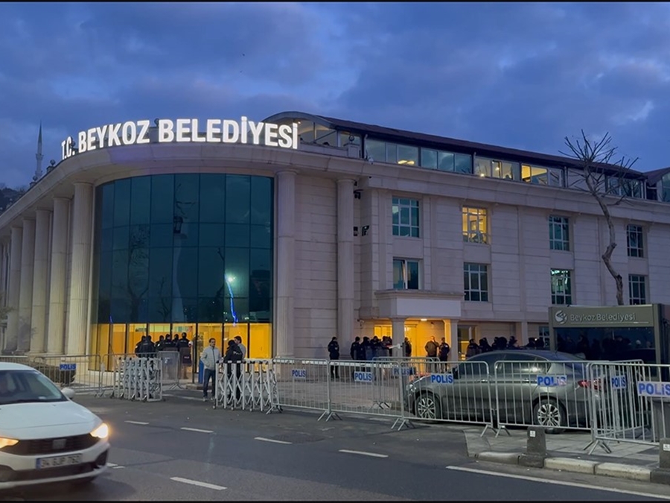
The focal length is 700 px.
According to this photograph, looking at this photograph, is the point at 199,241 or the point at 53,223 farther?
the point at 53,223

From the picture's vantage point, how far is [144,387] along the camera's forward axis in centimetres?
2031

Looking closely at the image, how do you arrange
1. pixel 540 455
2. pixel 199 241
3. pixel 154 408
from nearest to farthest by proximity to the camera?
pixel 540 455
pixel 154 408
pixel 199 241

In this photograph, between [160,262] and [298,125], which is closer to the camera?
[160,262]

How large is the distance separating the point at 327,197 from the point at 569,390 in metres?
21.1

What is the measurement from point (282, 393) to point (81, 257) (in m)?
18.9

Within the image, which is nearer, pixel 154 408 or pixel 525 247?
pixel 154 408

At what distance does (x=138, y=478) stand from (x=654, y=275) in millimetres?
40805

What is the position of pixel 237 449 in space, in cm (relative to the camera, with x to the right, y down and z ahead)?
(-158, 323, 1131)

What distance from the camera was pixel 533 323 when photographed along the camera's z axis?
3844 cm

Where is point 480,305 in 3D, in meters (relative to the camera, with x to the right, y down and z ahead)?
(7.45, 2.79, 36.23)

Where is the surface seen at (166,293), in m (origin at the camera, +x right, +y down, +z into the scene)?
(-7.36, 1.82, 30.15)

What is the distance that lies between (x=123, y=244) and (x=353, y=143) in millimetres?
11910

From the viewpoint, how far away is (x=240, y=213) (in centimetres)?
3084

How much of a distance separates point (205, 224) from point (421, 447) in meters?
20.3

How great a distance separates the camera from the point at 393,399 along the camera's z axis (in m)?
15.1

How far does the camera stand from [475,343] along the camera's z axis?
108ft

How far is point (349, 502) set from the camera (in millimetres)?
7609

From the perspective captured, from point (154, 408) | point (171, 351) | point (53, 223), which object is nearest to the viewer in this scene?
point (154, 408)

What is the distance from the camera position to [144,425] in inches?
571

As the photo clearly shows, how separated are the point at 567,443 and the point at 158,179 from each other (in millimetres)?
23370

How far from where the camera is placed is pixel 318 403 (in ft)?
54.4

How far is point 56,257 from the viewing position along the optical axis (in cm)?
3574
